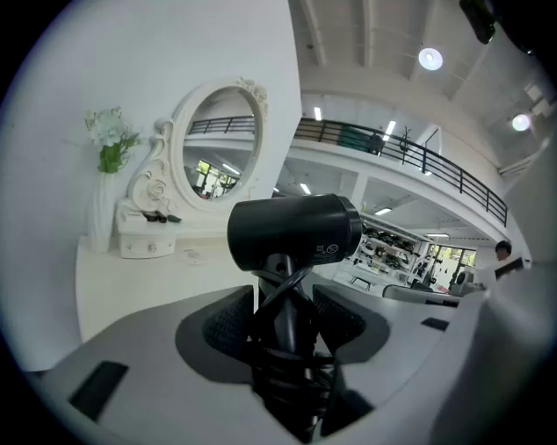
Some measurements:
Which sits closer to the camera, point x=169, y=249 or point x=394, y=188, in this frame?
Point x=169, y=249
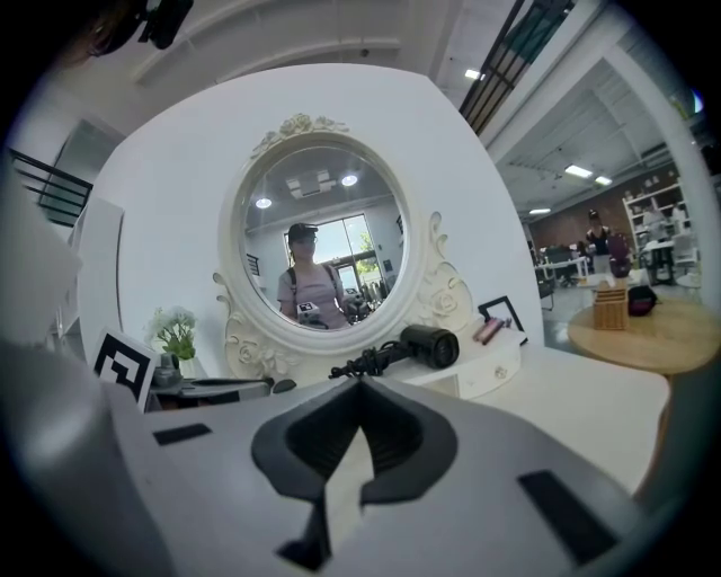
Which sits closer to the camera, point x=256, y=206 or point x=230, y=289, in this frame?
Point x=230, y=289
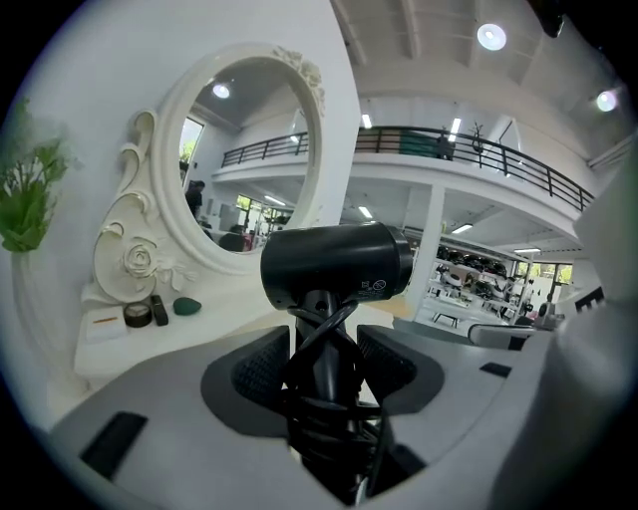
Which sits closer to the camera, point x=427, y=268 or the hair dryer @ x=334, y=264, in this frame?
The hair dryer @ x=334, y=264
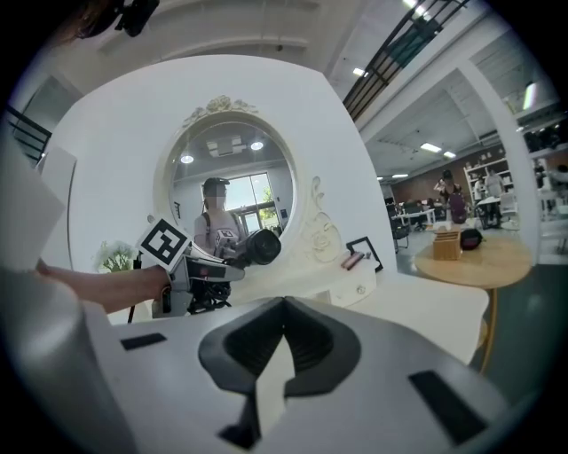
Which sits closer to the camera, point x=399, y=205 or point x=304, y=182, in this frame?
Point x=304, y=182
